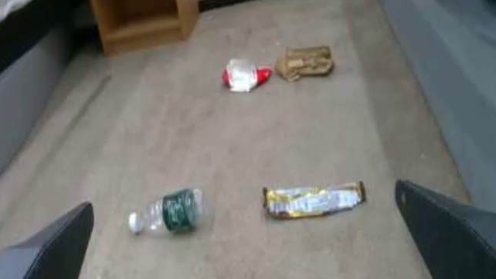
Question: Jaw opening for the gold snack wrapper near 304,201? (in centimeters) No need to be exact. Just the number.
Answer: 6

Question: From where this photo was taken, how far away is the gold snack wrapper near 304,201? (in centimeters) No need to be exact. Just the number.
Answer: 78

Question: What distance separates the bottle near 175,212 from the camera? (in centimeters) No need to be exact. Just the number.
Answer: 77

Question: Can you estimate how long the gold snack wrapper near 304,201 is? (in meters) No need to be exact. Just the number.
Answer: 0.20

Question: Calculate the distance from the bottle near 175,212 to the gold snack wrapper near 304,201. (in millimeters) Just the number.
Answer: 263

